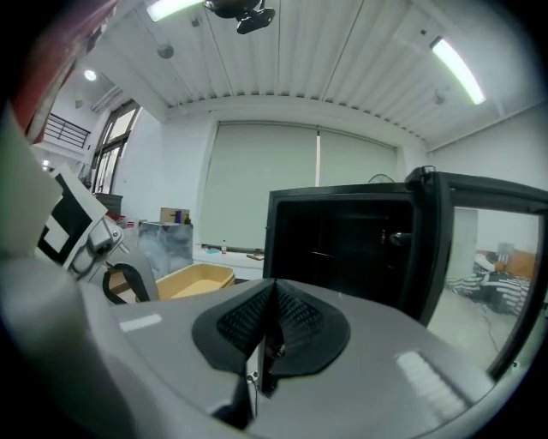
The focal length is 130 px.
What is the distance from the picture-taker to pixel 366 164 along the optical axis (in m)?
1.918

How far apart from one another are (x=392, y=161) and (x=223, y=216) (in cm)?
326.6

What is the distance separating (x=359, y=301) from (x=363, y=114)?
2.790 metres

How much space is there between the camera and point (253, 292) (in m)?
0.083

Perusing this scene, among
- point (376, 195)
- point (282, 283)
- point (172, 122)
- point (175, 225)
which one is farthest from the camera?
point (172, 122)

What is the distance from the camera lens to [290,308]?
82 millimetres

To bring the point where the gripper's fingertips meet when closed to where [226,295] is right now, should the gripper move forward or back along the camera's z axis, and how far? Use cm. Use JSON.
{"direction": "back", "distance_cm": 3.2}

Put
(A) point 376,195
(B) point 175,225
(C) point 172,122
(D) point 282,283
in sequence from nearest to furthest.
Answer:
(D) point 282,283, (A) point 376,195, (B) point 175,225, (C) point 172,122

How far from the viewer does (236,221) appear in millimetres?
1832

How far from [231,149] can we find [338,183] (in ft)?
5.793

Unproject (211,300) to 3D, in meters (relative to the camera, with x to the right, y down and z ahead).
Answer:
(-0.040, 0.052, 0.066)

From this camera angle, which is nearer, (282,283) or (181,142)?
(282,283)

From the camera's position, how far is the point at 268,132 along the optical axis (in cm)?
185.9

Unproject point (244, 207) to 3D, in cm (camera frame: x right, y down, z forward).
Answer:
(-46.3, -13.0, 183.7)

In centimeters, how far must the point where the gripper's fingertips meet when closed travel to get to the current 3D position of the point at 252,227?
178.2

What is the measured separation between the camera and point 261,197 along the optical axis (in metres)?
1.851

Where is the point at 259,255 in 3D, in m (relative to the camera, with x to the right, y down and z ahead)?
(-0.246, 0.581, 1.870)

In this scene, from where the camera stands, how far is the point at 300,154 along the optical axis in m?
1.877

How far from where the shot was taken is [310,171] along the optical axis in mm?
1890

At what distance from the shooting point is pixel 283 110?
5.375 ft

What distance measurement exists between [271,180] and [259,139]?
70.8 cm

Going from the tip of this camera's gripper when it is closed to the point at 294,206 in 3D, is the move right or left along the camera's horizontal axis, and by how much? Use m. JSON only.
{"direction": "right", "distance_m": 0.059}

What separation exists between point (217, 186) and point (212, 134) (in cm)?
88.3

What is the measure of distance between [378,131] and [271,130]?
192.3cm

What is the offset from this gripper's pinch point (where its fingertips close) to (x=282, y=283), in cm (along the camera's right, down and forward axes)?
(1.2, 0.2, -0.8)

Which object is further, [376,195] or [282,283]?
[376,195]
